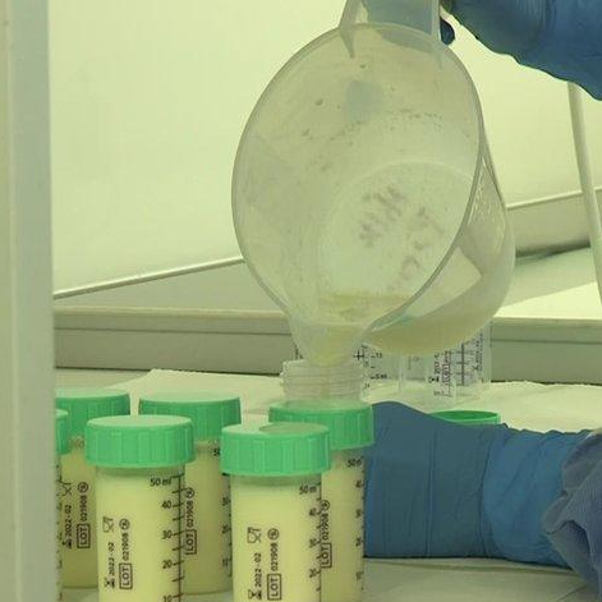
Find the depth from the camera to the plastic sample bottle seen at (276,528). About 92.9 cm.
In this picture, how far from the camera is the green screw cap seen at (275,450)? About 92.1 cm.
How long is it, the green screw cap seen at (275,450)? About 4.0 cm.
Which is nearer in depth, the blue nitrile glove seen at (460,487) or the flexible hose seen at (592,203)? The blue nitrile glove.
